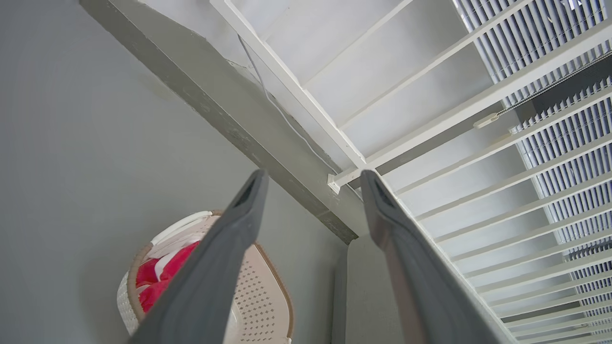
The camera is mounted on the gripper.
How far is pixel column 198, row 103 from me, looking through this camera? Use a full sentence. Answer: The camera sees pixel column 198, row 103 at a depth of 70.7 cm.
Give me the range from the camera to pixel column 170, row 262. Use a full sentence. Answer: Pixel column 170, row 262 appears at a camera distance of 38.5 cm.
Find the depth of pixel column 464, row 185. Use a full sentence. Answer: Judging by eye, pixel column 464, row 185 is 104.0 cm from the camera.
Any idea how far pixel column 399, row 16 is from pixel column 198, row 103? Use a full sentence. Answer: The real-world distance between pixel column 399, row 16 and pixel column 198, row 103 is approximately 76.0 cm.
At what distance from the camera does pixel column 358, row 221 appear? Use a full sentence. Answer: Pixel column 358, row 221 sits 104.0 cm from the camera.
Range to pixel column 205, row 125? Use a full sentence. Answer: The picture puts pixel column 205, row 125 at a depth of 72.7 cm.
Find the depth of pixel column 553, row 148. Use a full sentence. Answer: Judging by eye, pixel column 553, row 148 is 80.7 cm from the camera.
